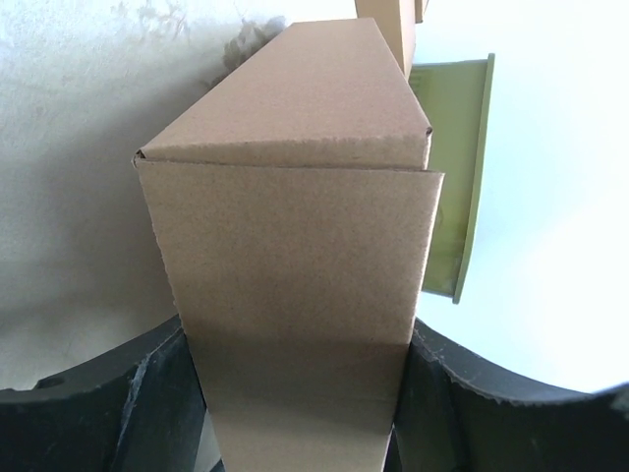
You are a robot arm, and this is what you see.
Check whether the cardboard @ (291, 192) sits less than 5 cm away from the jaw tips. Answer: no
